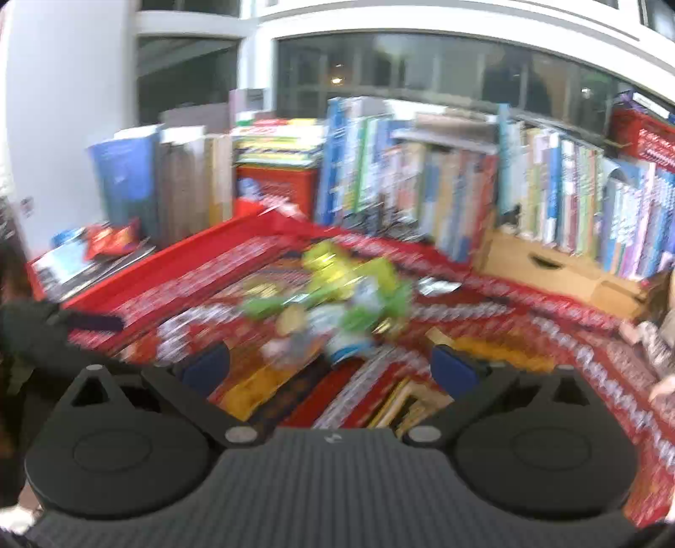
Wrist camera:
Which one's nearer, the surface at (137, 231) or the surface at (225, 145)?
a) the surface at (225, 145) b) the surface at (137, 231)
b

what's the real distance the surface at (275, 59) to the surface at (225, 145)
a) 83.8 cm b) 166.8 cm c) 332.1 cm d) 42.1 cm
d

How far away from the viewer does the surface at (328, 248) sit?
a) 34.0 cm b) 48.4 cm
b

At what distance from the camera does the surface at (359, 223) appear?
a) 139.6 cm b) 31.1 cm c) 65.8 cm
c

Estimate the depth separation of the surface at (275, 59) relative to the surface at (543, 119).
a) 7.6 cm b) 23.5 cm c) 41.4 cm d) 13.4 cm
b

